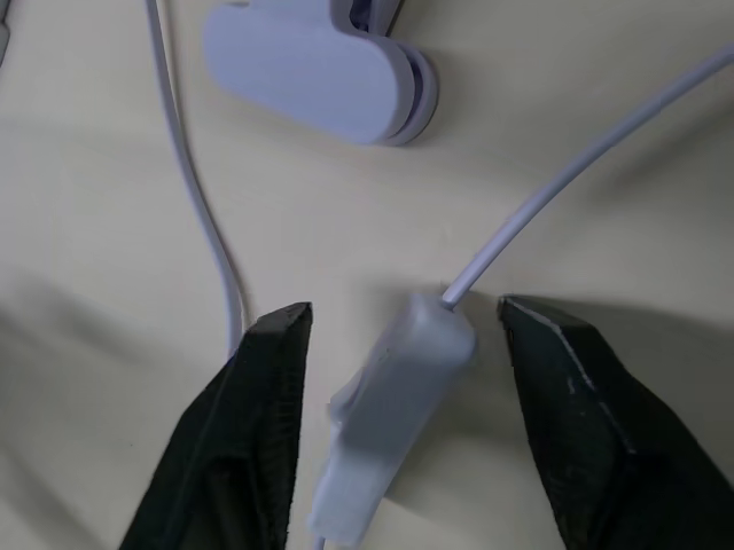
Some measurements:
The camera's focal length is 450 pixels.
How far away does the switch at 396,418 sit from the point where this was shot? Its depth is about 93 millimetres.
How far away does pixel 546,345 sit from the point where this was shot? Its depth is about 79 millimetres.
How far away does pixel 498,44 sit from the point where this was shot? Its depth is about 109 millimetres.
How far away does pixel 553,291 sit from the point where this was shot? Its depth is about 99 millimetres.
How far away does pixel 513,228 sit from the point where this was shot? Its depth is about 96 millimetres.
